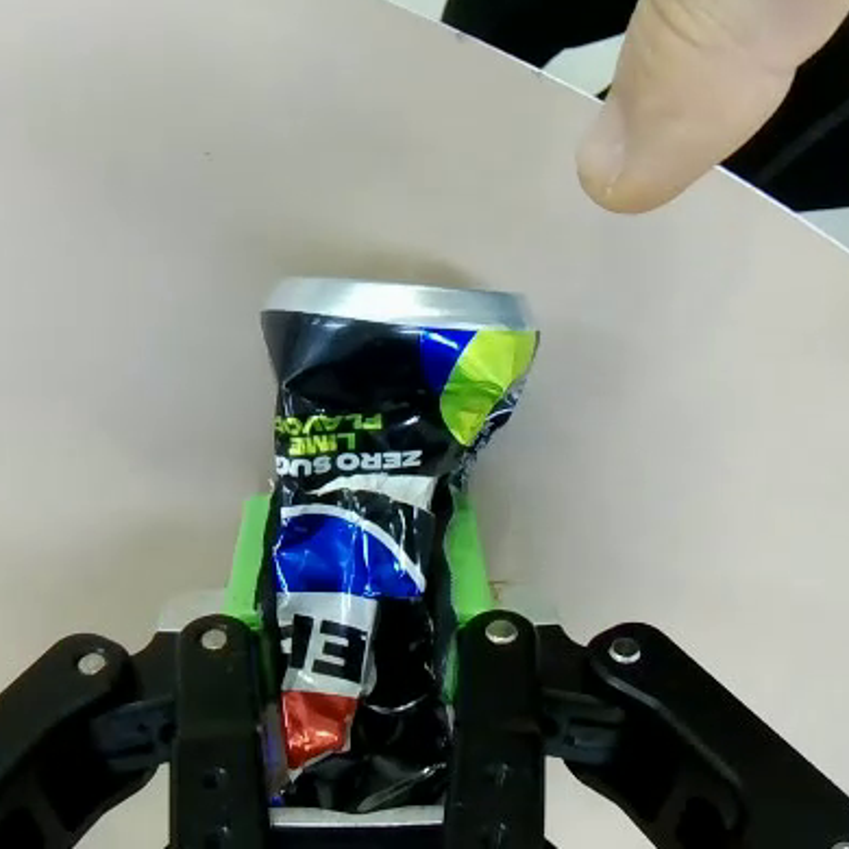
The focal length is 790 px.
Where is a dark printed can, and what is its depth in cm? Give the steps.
Pixel: (401, 375)
Opposite edges: (398, 286), (413, 693)
Size in pixels = sqrt((413 - 398)^2 + (693 - 286)^2) = 407 px
Real size: about 6.5 cm
Depth = focal length * real size / size in pixels = 790 * 6.5 / 407 = 12.6 cm
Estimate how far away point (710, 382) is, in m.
0.17
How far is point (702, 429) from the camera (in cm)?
17.1
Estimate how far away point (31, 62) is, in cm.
16.3
